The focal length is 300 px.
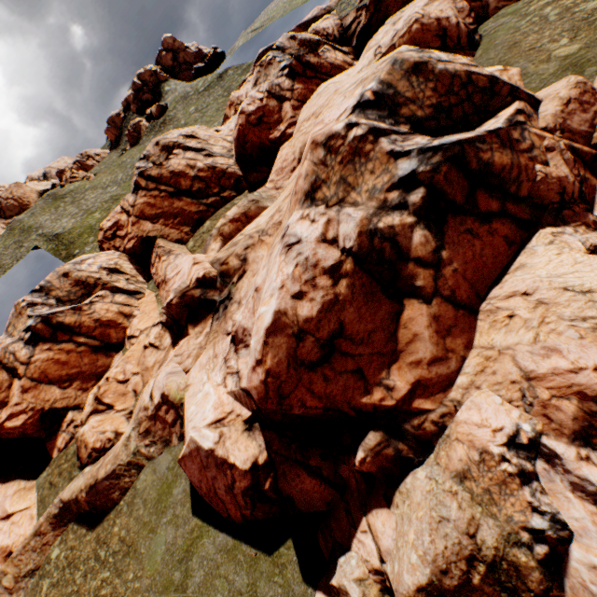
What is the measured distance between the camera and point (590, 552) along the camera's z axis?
536cm

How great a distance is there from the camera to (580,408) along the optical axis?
19.4ft

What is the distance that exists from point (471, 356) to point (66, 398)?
25.6 m

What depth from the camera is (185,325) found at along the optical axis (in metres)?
18.5

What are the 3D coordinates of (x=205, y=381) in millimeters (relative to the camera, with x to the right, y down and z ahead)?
(-4455, 4007, 14328)

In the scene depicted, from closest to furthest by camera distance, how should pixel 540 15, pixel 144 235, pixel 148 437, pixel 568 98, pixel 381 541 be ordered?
pixel 381 541 < pixel 568 98 < pixel 148 437 < pixel 540 15 < pixel 144 235

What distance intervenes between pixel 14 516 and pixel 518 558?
25749mm

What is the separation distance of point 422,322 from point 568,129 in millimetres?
8690

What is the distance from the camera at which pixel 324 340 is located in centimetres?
887

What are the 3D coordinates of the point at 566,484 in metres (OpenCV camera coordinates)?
(5.27, 3.66, 5.87)

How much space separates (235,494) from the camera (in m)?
10.6

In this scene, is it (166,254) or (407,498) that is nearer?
(407,498)

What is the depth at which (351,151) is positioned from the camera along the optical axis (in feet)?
33.3

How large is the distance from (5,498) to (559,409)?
1157 inches

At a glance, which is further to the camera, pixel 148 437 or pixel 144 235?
pixel 144 235

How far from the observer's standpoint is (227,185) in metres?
27.8

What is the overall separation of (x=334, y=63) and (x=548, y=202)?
88.6 feet

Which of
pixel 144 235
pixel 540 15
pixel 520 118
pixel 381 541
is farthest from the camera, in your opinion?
pixel 144 235

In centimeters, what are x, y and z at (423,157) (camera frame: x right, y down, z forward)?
(375, -423, 893)

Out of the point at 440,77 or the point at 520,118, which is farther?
the point at 440,77

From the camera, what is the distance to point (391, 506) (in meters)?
8.41

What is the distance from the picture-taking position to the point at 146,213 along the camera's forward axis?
93.7 ft

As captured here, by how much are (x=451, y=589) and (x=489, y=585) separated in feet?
2.42
